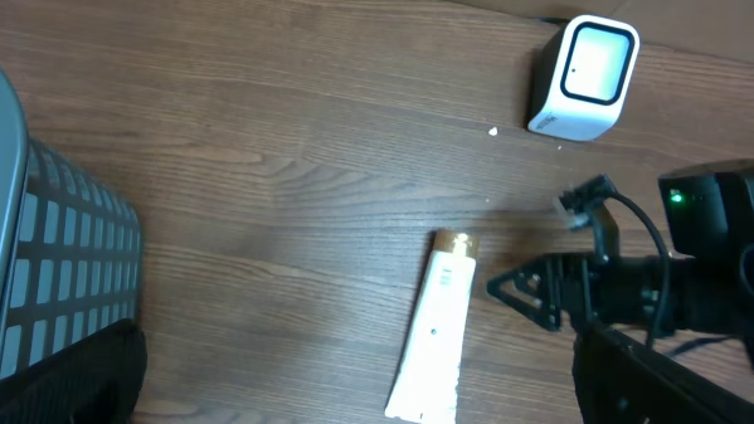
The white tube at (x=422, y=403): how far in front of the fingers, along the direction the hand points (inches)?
9.2 inches
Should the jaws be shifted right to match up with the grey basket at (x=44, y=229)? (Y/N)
N
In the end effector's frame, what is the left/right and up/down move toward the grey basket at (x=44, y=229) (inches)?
left: 7.2 inches; down: 2.0 inches
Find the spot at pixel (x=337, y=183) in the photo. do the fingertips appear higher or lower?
lower
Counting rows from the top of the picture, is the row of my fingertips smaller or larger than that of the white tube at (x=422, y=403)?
smaller
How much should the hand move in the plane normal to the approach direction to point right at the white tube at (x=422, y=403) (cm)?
right: 7.7 centimetres; down: 32.8 centimetres
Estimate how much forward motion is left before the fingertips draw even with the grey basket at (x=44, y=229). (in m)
0.137 metres
